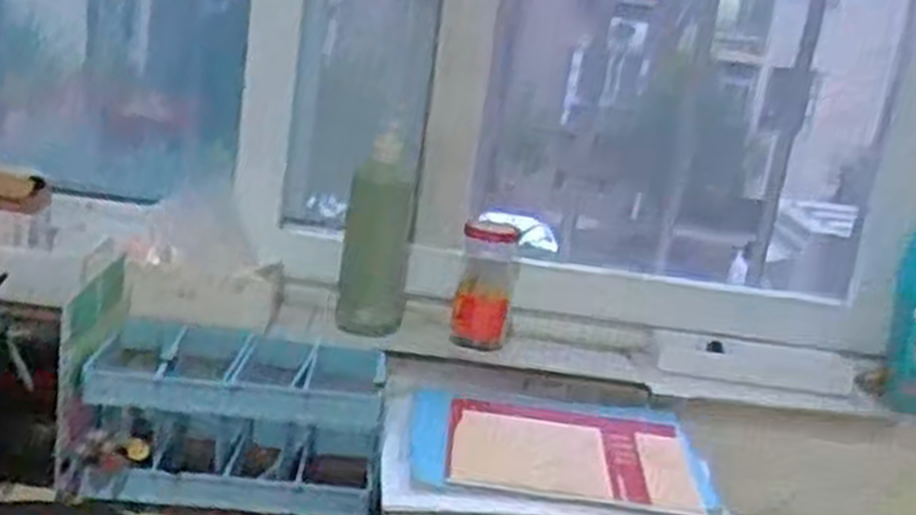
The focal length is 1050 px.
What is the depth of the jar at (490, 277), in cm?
107.3
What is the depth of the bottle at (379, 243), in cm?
108.7
